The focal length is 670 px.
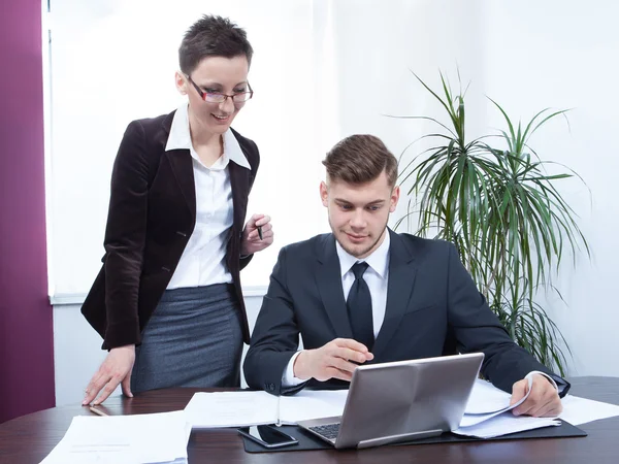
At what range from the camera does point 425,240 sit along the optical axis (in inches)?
77.4

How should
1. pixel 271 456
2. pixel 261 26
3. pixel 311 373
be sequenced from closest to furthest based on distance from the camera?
pixel 271 456 < pixel 311 373 < pixel 261 26

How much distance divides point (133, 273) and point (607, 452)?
47.4 inches

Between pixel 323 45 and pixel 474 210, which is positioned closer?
pixel 474 210

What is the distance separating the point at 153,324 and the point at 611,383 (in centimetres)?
126

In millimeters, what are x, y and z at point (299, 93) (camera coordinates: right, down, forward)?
(-53, -745, 3621)

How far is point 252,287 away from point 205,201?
5.48 ft

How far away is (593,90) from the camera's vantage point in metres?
3.25

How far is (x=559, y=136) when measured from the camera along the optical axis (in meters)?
3.32

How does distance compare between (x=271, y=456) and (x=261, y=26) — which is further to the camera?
(x=261, y=26)

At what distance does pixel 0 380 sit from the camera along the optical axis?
2518 mm

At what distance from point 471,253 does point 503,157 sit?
1.49 feet

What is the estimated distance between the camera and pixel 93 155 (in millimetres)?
3387

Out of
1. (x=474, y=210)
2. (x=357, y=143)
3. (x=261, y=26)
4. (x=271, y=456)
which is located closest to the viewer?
(x=271, y=456)

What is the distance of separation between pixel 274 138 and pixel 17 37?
4.39 feet

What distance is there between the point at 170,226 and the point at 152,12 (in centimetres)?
196

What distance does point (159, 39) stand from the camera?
3471 millimetres

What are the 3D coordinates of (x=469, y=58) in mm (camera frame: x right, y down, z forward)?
(856, -927, 3600)

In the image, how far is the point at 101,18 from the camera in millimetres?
3396

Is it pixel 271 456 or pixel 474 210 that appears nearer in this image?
pixel 271 456

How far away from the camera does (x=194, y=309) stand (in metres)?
1.94

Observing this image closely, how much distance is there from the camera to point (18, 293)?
2.81 m

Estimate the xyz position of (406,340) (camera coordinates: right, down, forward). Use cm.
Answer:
(26, 29, 181)
